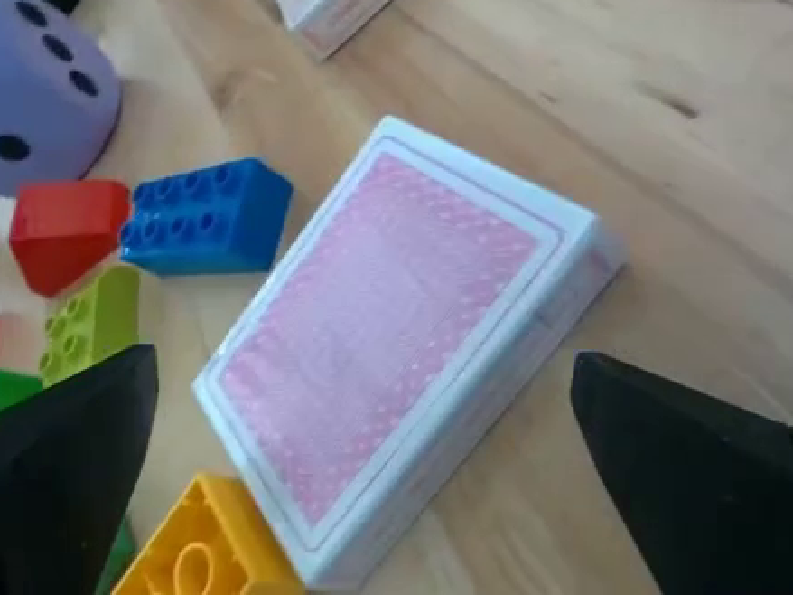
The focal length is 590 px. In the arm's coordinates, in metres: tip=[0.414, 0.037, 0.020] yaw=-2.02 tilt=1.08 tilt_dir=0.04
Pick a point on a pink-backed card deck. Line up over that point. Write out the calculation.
Pink-backed card deck: at (439, 277)
Spot straight below the gripper: (402, 386)
Gap right in the picture ≈ 0.011 m
Gap up in the picture ≈ 0.020 m
Picture right, in the arm's axes = (cos(yaw), sin(yaw)) = (cos(-2.02), sin(-2.02)) = (-0.434, -0.901)
Picture up, in the arm's axes = (-sin(yaw), cos(yaw)) = (0.901, -0.434)
Move = gap right × picture right + gap up × picture up = 0.011 × (-0.434, -0.901) + 0.020 × (0.901, -0.434) = (0.013, -0.019) m
Goal = tip + move = (0.414, 0.037) + (0.013, -0.019) = (0.427, 0.018) m
Length of the move = √(0.013² + (-0.019)²) = 0.023 m
Lined up to begin with (within 0.02 m)? 0.023 ≥ 0.02, so no
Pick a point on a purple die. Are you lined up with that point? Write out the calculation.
Purple die: at (13, 113)
Spot straight below the gripper: (402, 386)
Gap right in the picture ≈ -0.184 m
Gap up in the picture ≈ 0.169 m
Picture right, in the arm's axes = (cos(yaw), sin(yaw)) = (cos(-2.02), sin(-2.02)) = (-0.434, -0.901)
Picture up, in the arm's axes = (-sin(yaw), cos(yaw)) = (0.901, -0.434)
Move = gap right × picture right + gap up × picture up = -0.184 × (-0.434, -0.901) + 0.169 × (0.901, -0.434) = (0.232, 0.092) m
Goal = tip + move = (0.414, 0.037) + (0.232, 0.092) = (0.646, 0.129) m
Length of the move = √(0.232² + 0.092²) = 0.250 m
Lined up (within 0.02 m)? 0.250 ≥ 0.02, so no
